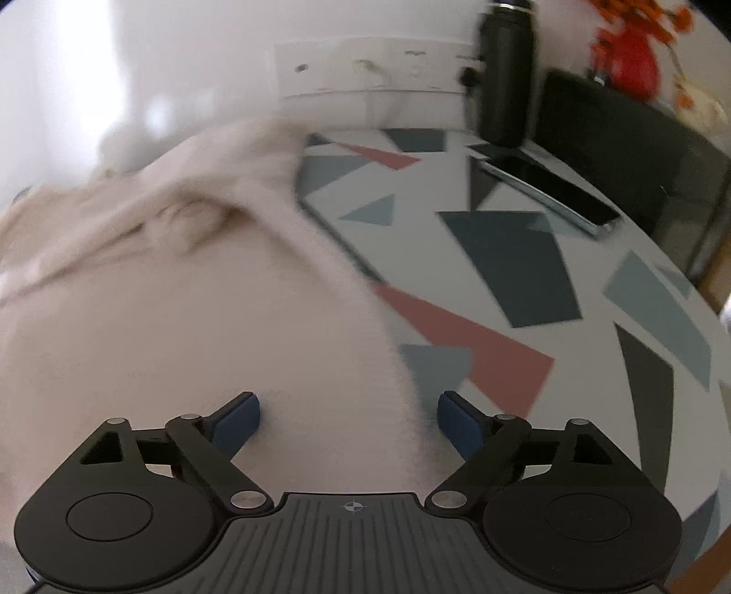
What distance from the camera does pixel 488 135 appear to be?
17.54 inches

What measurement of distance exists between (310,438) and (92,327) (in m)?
0.185

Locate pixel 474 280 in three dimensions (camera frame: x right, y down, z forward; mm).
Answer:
(88, -25, 229)

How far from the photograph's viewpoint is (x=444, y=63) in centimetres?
41.9

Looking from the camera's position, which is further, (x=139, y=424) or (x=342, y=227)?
(x=342, y=227)

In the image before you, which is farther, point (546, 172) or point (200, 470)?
point (546, 172)

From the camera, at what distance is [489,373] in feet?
0.577

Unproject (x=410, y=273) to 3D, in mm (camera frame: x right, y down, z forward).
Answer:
(43, -30, 235)

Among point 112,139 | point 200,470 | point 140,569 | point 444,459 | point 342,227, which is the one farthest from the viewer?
point 112,139

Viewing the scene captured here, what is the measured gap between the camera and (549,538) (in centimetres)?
4.0

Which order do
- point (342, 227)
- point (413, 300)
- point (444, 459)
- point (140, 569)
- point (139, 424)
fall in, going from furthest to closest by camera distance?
point (342, 227)
point (413, 300)
point (139, 424)
point (444, 459)
point (140, 569)

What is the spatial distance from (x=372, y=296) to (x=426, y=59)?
44.9cm

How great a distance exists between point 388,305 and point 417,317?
0.068 ft

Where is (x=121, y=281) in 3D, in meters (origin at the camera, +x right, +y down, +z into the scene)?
(-0.184, -0.028, 0.231)

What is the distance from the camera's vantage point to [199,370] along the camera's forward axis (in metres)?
0.174

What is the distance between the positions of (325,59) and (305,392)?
0.484 meters

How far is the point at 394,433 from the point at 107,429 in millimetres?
113

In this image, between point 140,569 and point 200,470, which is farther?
point 200,470

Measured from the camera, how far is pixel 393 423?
0.482 feet

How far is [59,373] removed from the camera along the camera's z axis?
0.559ft

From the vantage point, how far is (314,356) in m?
0.179

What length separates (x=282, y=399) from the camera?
0.530 feet

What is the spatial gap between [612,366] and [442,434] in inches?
5.33
